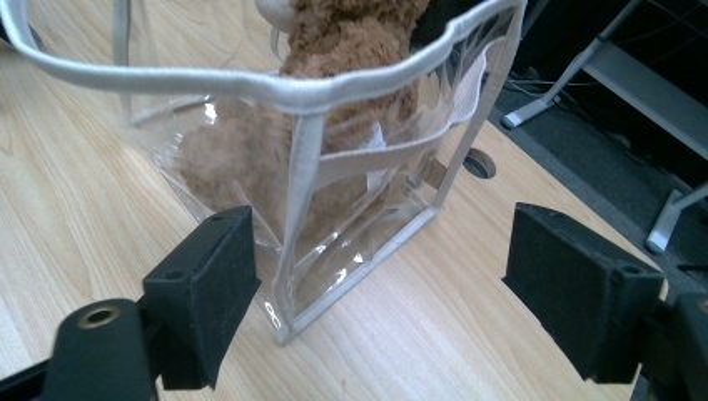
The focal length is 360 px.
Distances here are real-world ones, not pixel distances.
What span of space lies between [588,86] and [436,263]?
1925 mm

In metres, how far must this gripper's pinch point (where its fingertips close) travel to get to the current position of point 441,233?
0.263

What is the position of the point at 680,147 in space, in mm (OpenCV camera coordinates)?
(1533, -251, 1682)

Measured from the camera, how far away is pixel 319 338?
0.890ft

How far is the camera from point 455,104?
201mm

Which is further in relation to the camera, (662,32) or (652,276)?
(662,32)

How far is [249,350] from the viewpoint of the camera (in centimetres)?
25.3

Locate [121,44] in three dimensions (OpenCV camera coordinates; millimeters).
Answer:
(-163, -111, 253)

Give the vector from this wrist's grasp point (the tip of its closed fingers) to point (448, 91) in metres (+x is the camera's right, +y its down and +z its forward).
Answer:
(0.044, -0.069, 0.087)

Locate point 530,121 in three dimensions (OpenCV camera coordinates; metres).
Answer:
(0.851, -0.386, 1.730)

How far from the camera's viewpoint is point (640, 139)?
1765mm

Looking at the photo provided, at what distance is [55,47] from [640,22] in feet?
6.487

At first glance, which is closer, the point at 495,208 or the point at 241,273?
the point at 241,273

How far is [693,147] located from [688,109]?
161 millimetres

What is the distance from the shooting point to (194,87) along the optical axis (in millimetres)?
115

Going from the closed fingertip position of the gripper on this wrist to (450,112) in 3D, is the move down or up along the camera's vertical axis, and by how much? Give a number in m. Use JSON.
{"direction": "up", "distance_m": 0.057}

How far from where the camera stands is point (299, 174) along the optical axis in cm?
13.5

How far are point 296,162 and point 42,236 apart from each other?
0.790 feet

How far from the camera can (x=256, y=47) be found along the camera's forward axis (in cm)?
43.9

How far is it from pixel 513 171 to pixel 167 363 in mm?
453

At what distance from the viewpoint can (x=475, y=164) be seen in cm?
43.8

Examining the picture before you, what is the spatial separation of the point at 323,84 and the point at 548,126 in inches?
75.70

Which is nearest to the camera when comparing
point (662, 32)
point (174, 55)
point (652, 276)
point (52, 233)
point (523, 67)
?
point (652, 276)

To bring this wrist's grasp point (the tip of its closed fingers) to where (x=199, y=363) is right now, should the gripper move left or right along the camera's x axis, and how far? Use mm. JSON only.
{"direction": "left", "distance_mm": 37}

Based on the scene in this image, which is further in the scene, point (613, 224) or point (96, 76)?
point (613, 224)

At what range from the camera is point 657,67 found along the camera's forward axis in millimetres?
1546

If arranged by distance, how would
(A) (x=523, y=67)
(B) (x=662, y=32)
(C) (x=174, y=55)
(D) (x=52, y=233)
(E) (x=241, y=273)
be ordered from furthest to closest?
(A) (x=523, y=67)
(B) (x=662, y=32)
(C) (x=174, y=55)
(D) (x=52, y=233)
(E) (x=241, y=273)
